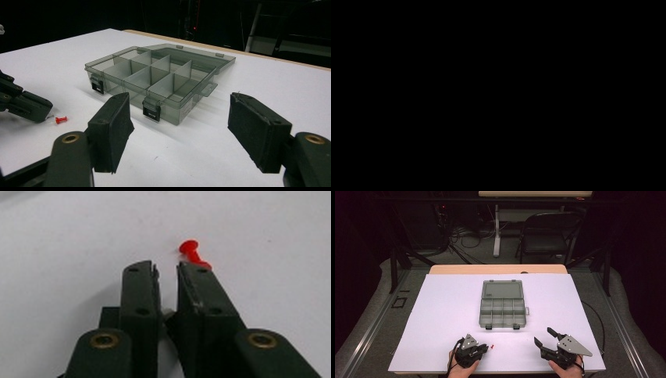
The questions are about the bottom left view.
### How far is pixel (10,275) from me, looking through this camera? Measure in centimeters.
Around 10.9 cm

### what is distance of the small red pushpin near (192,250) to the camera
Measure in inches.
Around 5.0 in

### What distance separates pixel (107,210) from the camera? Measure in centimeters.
Around 13.3 cm

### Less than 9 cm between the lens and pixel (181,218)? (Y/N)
N

